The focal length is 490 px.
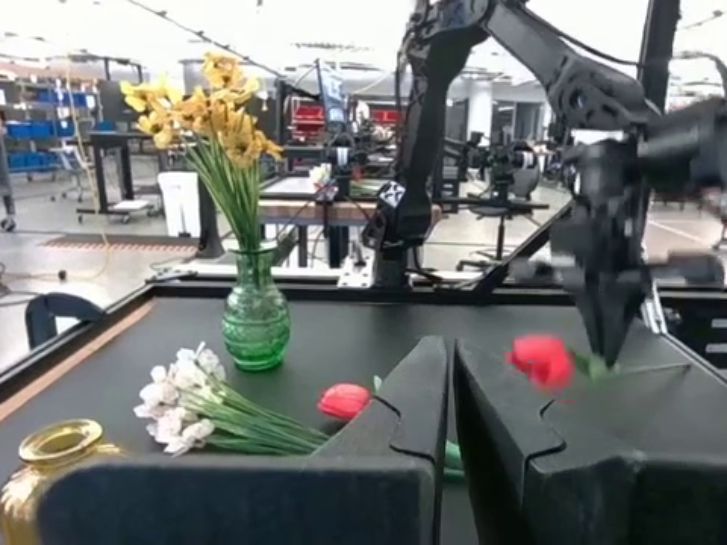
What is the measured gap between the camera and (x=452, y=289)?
746mm

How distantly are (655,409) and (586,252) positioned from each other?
0.185 m

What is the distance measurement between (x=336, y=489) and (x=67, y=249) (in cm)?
498.9

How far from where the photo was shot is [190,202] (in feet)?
15.271

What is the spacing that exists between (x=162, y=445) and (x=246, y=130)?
0.913ft

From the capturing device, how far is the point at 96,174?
196.69 inches

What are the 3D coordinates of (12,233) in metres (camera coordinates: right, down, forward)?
(-3.211, -0.354, 4.800)

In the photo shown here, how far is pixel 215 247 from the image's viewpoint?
4.168m

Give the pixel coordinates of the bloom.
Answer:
(541, 359)

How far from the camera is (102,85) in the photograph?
4.694m

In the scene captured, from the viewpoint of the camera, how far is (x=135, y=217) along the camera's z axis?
547.0cm

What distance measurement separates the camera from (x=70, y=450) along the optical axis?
0.861 feet

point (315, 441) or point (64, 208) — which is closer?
point (315, 441)

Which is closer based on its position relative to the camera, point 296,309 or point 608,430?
point 608,430

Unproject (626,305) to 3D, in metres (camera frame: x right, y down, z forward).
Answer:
(0.227, 0.028, 0.403)

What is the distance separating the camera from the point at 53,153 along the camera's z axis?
4.976m

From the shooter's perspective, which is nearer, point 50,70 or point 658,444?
point 658,444

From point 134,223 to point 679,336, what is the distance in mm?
5430
